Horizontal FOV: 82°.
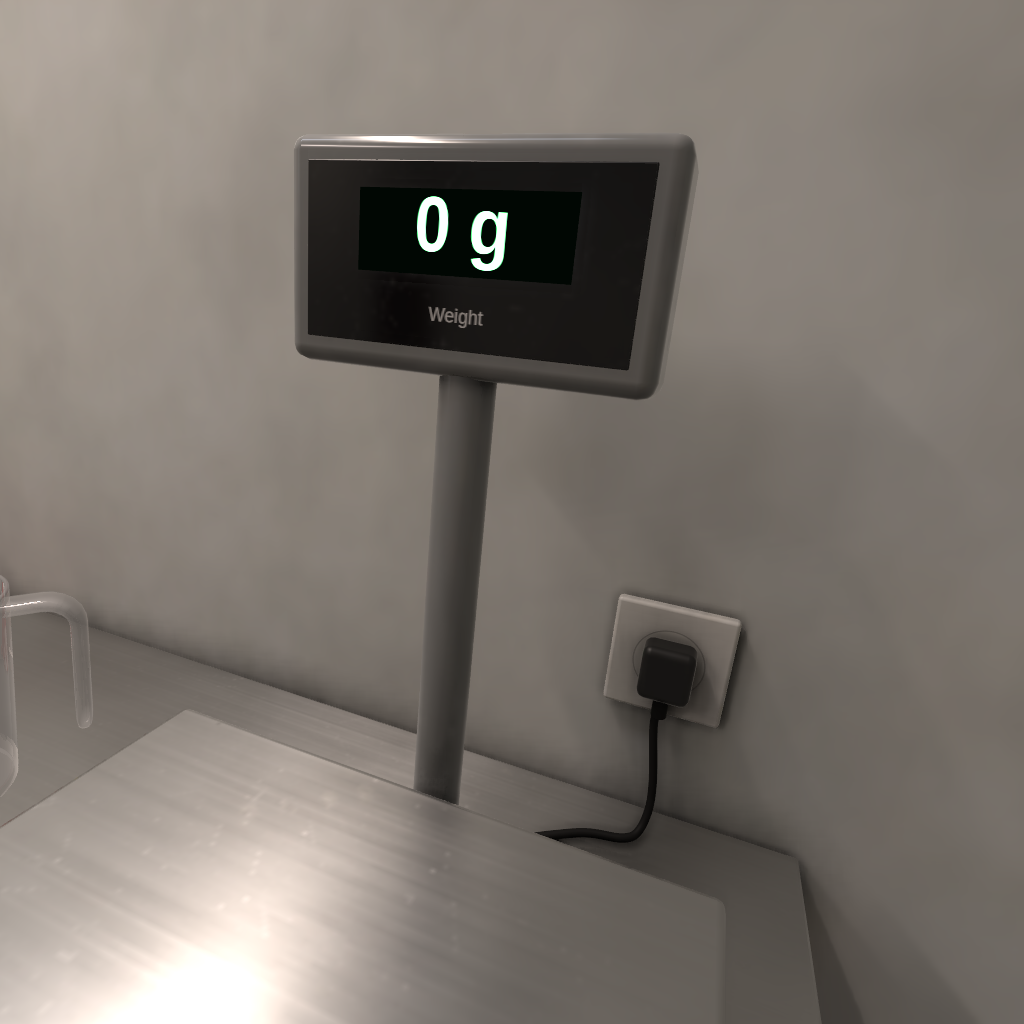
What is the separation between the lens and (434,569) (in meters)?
0.30

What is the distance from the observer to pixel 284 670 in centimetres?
56.1

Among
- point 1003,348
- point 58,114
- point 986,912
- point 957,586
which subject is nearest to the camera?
point 1003,348

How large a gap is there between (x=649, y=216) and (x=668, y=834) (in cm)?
41.7

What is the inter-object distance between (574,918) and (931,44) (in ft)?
1.51

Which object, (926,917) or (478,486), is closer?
(478,486)

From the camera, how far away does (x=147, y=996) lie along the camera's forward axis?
209mm

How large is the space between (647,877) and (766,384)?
0.928ft

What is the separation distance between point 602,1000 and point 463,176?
0.33 metres

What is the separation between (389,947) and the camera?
23.4cm

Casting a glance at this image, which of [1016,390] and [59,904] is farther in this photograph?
[1016,390]

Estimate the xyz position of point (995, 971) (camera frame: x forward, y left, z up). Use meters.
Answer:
(0.405, -0.331, -0.315)

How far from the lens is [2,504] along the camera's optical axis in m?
0.64

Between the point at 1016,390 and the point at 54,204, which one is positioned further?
the point at 54,204

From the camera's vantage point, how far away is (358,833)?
285 millimetres

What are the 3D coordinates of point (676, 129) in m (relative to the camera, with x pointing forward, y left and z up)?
(0.352, -0.098, 0.228)

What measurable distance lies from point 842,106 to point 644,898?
418 millimetres

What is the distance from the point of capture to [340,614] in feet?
1.72

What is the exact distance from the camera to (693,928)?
0.836 feet

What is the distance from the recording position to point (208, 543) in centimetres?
55.6

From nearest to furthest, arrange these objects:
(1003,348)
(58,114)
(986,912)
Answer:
(1003,348) → (986,912) → (58,114)

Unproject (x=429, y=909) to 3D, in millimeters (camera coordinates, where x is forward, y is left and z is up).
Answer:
(251, 35, -169)

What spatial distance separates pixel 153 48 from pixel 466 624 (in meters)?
0.51
